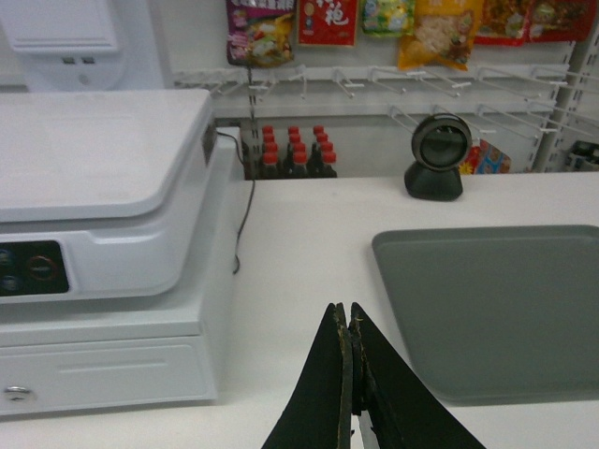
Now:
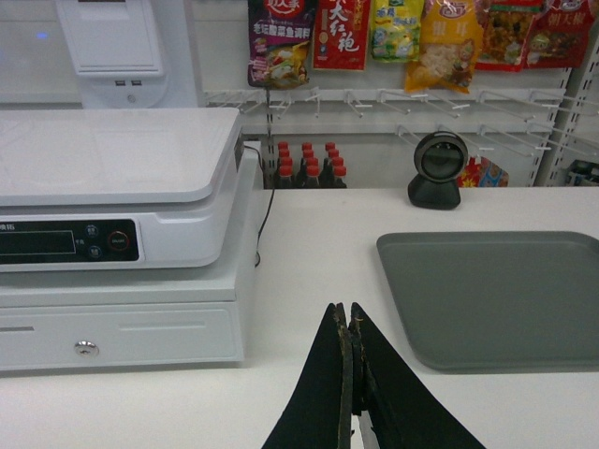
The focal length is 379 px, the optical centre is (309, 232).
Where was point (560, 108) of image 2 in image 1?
[562, 85]
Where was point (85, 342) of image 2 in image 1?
[17, 388]
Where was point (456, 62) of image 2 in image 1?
[453, 35]
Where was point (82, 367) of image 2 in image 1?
[18, 413]
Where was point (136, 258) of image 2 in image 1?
[66, 289]
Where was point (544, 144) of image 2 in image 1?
[544, 124]
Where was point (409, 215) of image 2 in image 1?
[407, 208]
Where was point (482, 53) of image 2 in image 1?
[482, 26]
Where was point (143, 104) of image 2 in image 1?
[99, 86]
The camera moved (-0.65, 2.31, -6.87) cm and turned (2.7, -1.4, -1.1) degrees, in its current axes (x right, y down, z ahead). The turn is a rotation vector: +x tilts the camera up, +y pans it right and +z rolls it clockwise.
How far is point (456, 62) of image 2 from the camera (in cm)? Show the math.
Match in image 1: (453, 35)
Lens distortion: small
Corrected for the turn = (453, 35) rotated by (-2.7, 1.4, 1.1) degrees = (464, 58)
Shift in x = 464 − 456 = 8 px, too small to triangulate
Depth by eye ≈ 101.8 cm
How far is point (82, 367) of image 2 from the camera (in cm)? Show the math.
Match in image 1: (18, 413)
Lens distortion: small
Corrected for the turn = (18, 413) rotated by (-2.7, 1.4, 1.1) degrees = (22, 426)
Shift in x = 22 − 82 = -60 px
Pixels from centre = 22 − 309 = -287 px
Depth = (focal length × move right − pixels from centre × move ahead) ÷ shift = (379 × (-0.65) − (-287) × (-6.87)) ÷ (-60) = (-246.35 − 1971.69) ÷ (-60) = -2218.04 ÷ (-60) = 37.0 cm
